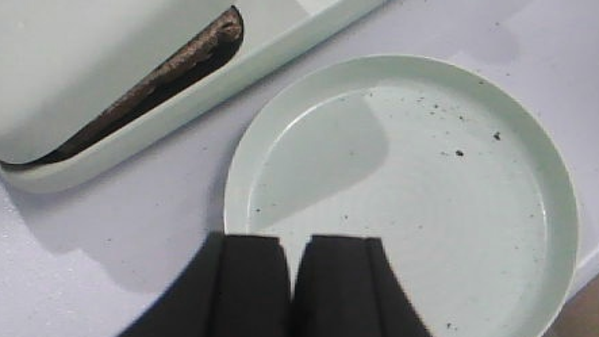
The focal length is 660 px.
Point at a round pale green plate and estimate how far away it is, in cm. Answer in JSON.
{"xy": [400, 149], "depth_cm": 38.3}
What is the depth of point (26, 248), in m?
0.37
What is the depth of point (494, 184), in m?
0.37
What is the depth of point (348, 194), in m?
0.37
